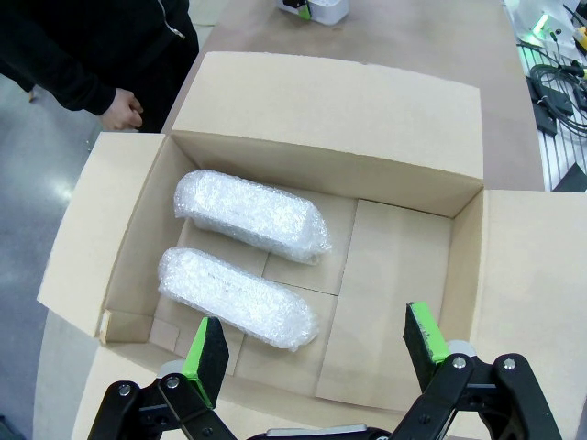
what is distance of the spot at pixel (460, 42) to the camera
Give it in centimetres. 48.6 centimetres
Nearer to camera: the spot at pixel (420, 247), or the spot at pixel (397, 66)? The spot at pixel (420, 247)
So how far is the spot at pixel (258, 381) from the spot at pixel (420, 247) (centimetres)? 24.9 centimetres
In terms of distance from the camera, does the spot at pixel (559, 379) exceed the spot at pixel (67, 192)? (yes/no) No
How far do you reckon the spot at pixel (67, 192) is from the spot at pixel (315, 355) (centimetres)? 182.0 centimetres
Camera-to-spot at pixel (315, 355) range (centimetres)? 35.6 centimetres
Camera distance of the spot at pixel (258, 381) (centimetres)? 35.5 centimetres
